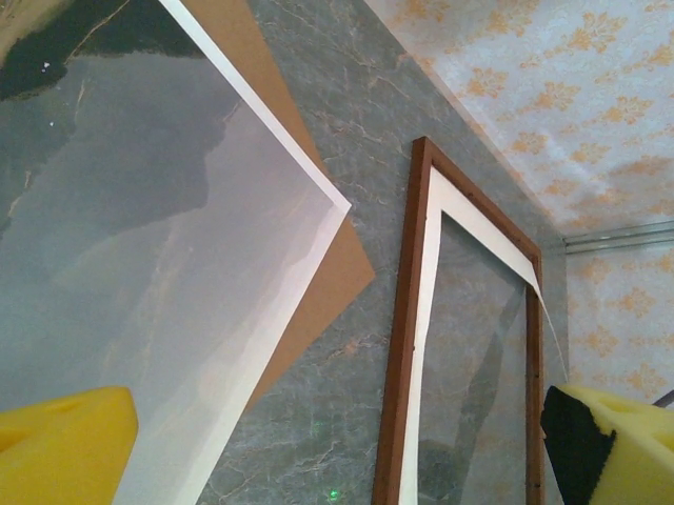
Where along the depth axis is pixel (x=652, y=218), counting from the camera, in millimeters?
753mm.

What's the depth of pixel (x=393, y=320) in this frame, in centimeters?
37.9cm.

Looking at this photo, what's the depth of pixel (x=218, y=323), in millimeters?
252mm.

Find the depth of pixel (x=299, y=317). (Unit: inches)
11.8in.

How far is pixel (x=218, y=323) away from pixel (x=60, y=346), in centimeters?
8.3cm.

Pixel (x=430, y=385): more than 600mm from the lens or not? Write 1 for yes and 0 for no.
0

